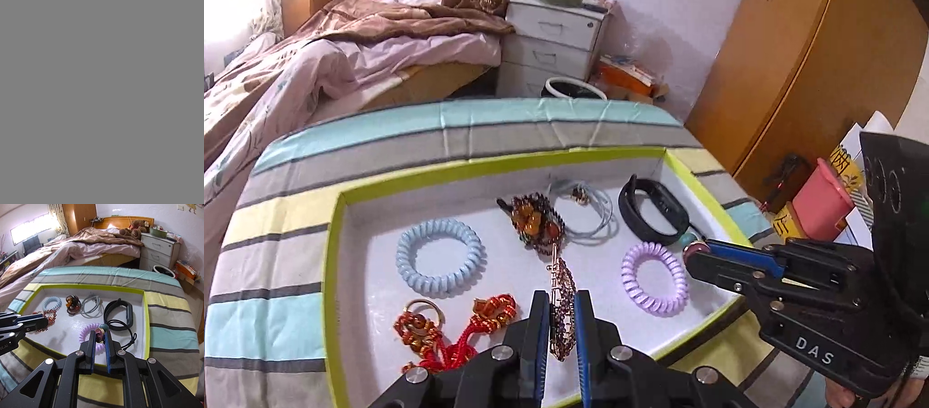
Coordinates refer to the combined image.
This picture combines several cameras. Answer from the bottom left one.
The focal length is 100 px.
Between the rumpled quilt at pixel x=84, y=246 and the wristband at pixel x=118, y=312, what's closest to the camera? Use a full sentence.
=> In the comparison between the rumpled quilt at pixel x=84, y=246 and the wristband at pixel x=118, y=312, the closer to the camera is the wristband.
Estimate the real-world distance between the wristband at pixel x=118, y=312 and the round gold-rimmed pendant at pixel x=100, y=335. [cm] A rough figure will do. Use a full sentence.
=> The segment joining the wristband at pixel x=118, y=312 and the round gold-rimmed pendant at pixel x=100, y=335 has a length of 9cm.
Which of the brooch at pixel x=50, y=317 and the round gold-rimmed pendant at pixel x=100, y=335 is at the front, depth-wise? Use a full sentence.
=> The nearer to the camera, of the brooch at pixel x=50, y=317 and the round gold-rimmed pendant at pixel x=100, y=335, is the round gold-rimmed pendant.
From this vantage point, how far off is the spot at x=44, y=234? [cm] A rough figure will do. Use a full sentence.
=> The photo places the spot at x=44, y=234 at a depth of 180cm.
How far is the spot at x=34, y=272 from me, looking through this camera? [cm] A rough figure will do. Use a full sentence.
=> The spot at x=34, y=272 is at a depth of 51cm.
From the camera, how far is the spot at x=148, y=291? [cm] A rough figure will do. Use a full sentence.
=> The distance between the camera and the spot at x=148, y=291 comes out to 23cm.
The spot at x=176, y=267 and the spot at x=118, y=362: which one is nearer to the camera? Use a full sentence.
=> Of the spot at x=176, y=267 and the spot at x=118, y=362, the camera is closer to the spot at x=118, y=362.
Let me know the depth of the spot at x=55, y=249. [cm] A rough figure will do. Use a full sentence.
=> The spot at x=55, y=249 is at a depth of 99cm.
